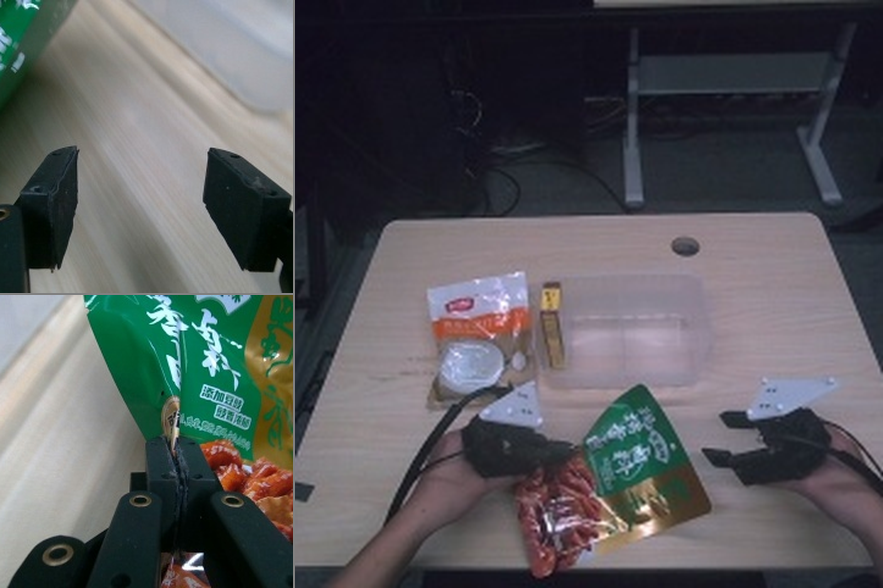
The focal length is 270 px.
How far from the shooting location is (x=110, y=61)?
201 millimetres

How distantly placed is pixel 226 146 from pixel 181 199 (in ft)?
0.151

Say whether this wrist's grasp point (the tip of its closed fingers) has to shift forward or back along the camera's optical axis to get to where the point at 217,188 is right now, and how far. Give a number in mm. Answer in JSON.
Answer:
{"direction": "back", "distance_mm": 19}

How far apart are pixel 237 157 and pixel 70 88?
13.3cm

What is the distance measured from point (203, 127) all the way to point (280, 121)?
51 mm

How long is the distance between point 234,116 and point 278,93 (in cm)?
3.9

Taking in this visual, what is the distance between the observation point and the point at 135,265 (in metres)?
0.130

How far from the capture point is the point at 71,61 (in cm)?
19.8

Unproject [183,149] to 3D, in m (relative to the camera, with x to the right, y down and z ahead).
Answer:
(0.022, 0.002, 0.166)

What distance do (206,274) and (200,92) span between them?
116mm

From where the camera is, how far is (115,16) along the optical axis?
9.04 inches

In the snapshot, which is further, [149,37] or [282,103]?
[149,37]

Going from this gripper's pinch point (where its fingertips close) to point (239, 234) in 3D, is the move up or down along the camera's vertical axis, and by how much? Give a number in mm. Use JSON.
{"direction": "down", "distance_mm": 19}

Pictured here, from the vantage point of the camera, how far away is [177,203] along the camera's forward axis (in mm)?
148

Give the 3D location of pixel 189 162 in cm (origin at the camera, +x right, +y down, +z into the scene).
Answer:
(2.5, 1.0, 16.2)

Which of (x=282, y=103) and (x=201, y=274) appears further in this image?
(x=282, y=103)

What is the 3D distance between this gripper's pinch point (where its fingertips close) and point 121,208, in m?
0.042

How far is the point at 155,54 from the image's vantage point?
20.8cm

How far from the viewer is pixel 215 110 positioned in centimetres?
18.3

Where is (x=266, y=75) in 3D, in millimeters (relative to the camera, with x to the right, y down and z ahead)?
(86, -52, 202)

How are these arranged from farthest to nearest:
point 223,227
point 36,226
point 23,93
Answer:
1. point 23,93
2. point 223,227
3. point 36,226

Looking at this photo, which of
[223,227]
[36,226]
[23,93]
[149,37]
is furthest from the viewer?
[149,37]

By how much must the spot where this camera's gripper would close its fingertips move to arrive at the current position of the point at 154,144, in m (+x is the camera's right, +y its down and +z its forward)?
(0.009, -0.008, 0.053)

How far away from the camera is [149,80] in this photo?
19.3 cm

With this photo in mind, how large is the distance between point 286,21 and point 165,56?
113mm

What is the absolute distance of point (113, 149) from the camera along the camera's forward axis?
0.162 m

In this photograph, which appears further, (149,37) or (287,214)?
(149,37)
